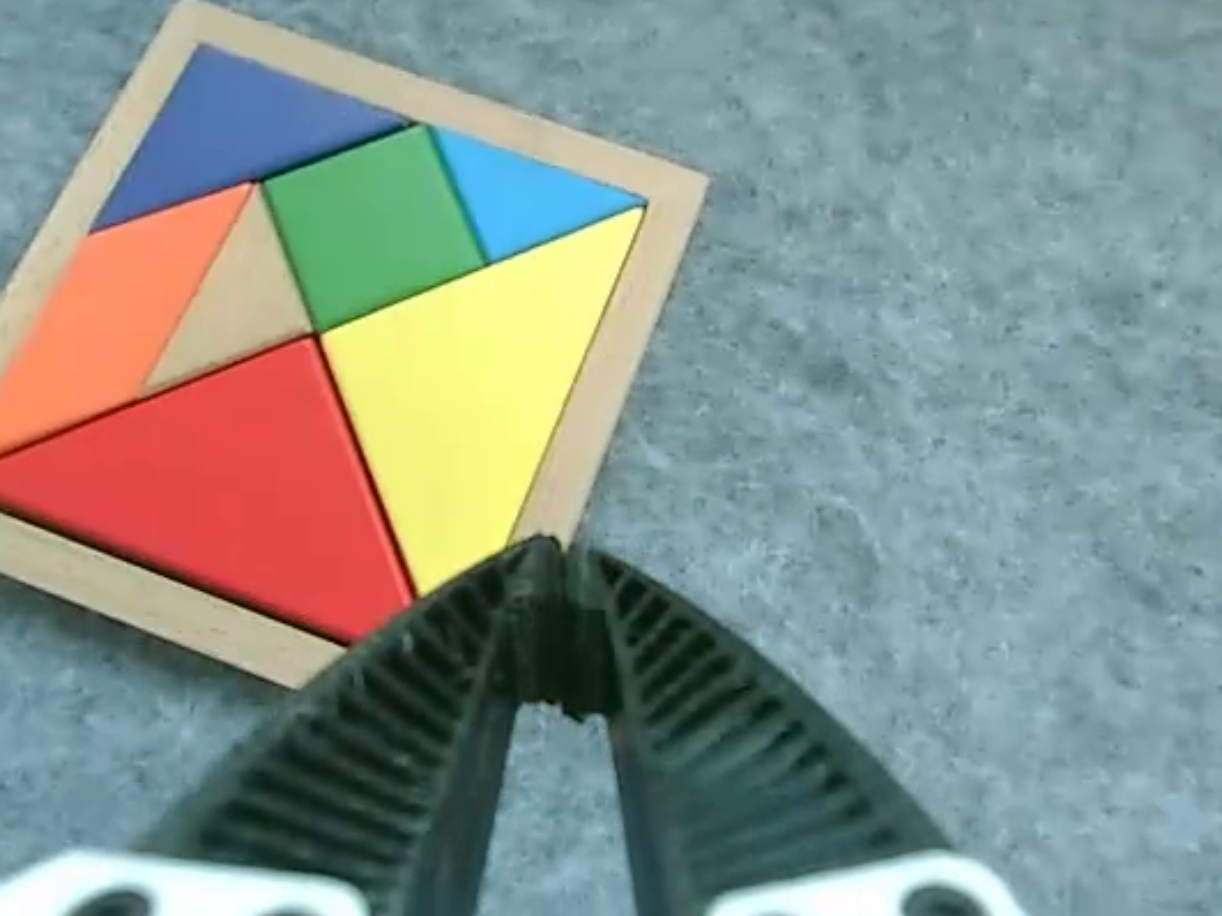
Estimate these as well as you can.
Q: how far apart the dark blue triangle at (x=240, y=123) and the yellow triangle at (x=454, y=376)
No need to be exact.
A: 7 centimeters
Q: Give me the width of the green square, please. No need to be exact.
A: 3 centimeters
Q: Please compute the straight-line distance between the light blue triangle at (x=521, y=199) and the green square at (x=371, y=222). No need to be exact.
A: 3 centimeters
Q: How far into the scene is the yellow triangle at (x=454, y=376), counting from the camera? No need to be exact.
A: 20 centimeters
